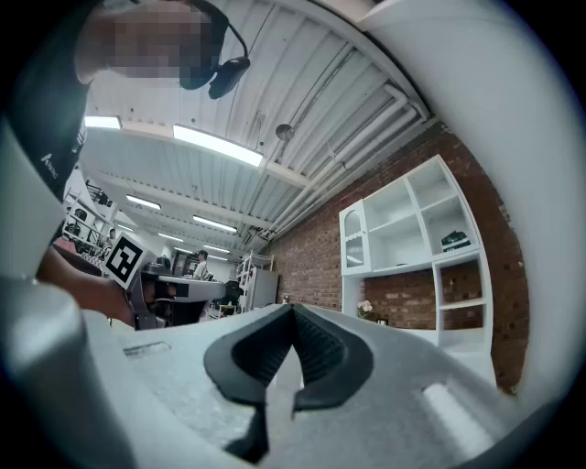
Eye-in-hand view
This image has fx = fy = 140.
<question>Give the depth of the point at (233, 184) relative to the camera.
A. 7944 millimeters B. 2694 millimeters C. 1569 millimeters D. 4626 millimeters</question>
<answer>B</answer>
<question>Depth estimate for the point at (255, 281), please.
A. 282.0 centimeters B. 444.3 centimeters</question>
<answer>A</answer>
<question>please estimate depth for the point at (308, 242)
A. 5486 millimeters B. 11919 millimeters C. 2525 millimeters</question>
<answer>C</answer>
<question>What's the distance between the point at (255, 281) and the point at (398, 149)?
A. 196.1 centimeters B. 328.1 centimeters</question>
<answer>B</answer>
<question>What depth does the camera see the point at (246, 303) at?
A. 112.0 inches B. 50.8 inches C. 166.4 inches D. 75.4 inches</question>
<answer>A</answer>
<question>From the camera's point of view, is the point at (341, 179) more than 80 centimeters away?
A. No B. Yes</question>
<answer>B</answer>
